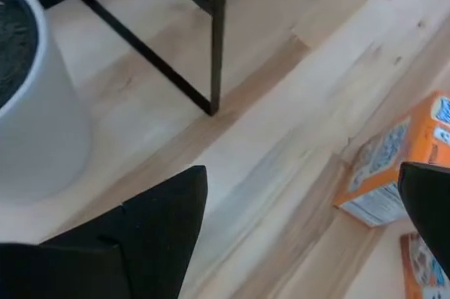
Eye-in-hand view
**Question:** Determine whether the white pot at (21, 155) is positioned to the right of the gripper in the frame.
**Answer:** No

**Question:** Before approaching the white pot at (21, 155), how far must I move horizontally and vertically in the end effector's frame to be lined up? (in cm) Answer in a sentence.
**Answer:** To line the gripper up with the white pot at (21, 155) in its own frame, it should move 15.1cm left and 2.2cm down.

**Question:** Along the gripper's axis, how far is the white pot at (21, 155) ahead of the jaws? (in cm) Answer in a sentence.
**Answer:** Counting only the direction the gripper points, the white pot at (21, 155) is ahead of the jaw tips by 6.5cm.

